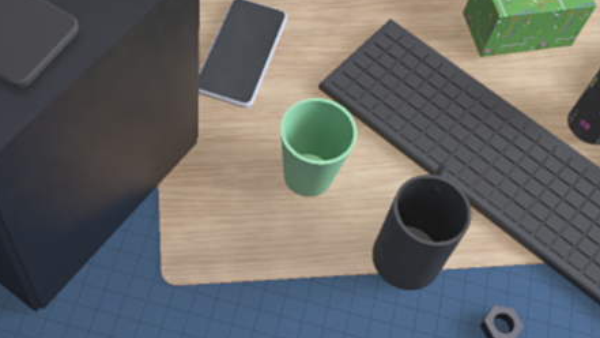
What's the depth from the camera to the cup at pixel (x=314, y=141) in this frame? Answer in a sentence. Measured from the camera, the cup at pixel (x=314, y=141) is 0.883 m away.
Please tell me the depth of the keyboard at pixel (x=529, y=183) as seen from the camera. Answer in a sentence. Judging by eye, the keyboard at pixel (x=529, y=183) is 0.899 m from the camera.
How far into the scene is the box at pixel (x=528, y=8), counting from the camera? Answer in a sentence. Measured from the camera, the box at pixel (x=528, y=8) is 0.938 m away.
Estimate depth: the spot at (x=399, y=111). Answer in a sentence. The spot at (x=399, y=111) lies at roughly 0.926 m from the camera.
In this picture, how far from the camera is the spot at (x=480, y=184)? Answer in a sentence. The range from the camera to the spot at (x=480, y=184) is 0.892 m.
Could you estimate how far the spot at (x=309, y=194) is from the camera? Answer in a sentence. The depth at the spot at (x=309, y=194) is 0.874 m.
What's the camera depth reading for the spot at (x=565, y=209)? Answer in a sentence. The range from the camera to the spot at (x=565, y=209) is 0.889 m.
